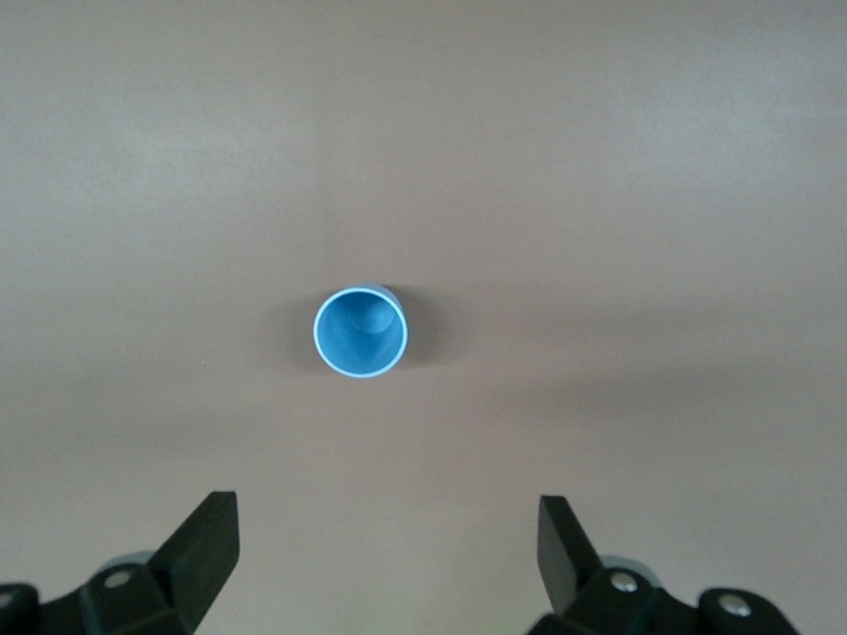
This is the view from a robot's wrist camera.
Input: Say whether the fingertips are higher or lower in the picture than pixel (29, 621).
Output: higher
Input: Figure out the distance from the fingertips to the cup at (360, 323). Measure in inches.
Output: 15.2 inches
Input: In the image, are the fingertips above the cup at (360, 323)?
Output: no
